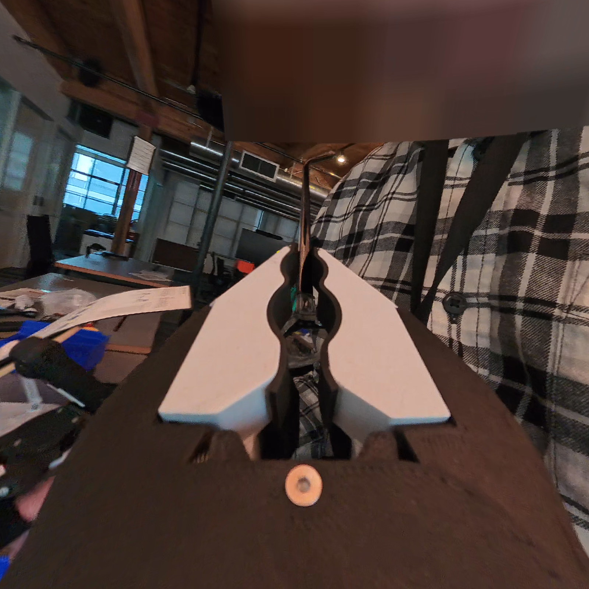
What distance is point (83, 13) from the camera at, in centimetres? Roughly 340.4 cm.
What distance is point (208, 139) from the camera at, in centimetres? Roughly 492.9 cm.
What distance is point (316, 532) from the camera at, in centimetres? Roughly 4.6 cm.
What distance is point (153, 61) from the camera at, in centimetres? Roughly 403.5 cm.
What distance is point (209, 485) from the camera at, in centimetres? Roughly 5.2 cm.
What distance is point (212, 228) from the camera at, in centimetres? Roughly 155.2 cm.
